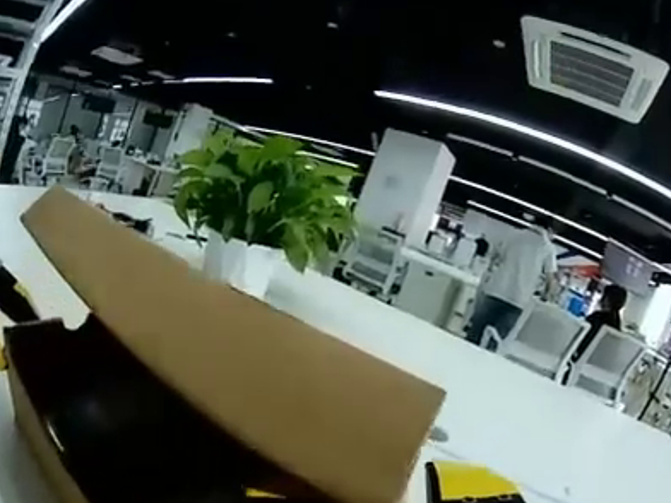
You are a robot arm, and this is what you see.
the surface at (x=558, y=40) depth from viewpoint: 163 centimeters
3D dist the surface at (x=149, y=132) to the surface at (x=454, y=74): 538 centimeters
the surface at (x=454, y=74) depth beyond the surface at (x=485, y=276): 44 centimeters
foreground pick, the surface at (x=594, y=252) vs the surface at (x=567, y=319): The surface at (x=567, y=319)
